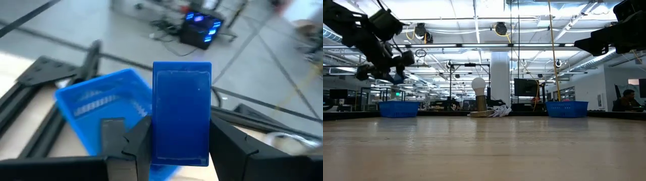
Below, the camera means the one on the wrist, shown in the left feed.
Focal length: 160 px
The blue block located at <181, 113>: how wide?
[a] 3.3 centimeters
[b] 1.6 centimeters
[a]

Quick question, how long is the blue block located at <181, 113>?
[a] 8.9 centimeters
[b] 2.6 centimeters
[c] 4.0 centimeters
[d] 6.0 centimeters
[d]

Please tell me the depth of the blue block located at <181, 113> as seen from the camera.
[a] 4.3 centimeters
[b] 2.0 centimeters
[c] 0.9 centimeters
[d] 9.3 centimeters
[d]

